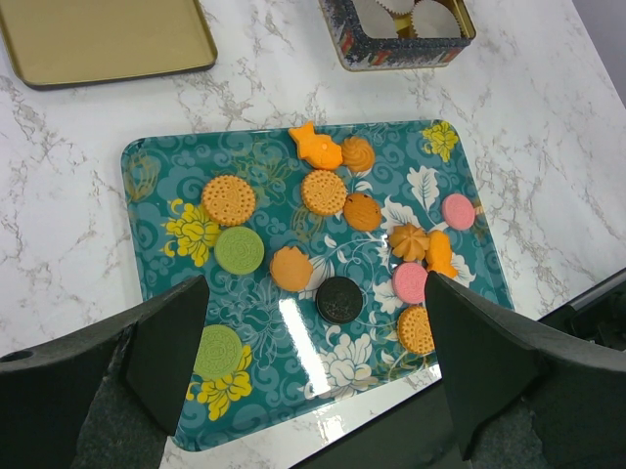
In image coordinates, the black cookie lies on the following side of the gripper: right.
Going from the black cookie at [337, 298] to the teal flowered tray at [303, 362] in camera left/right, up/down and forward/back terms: 0.032 m left, 0.056 m down and 0.011 m back.
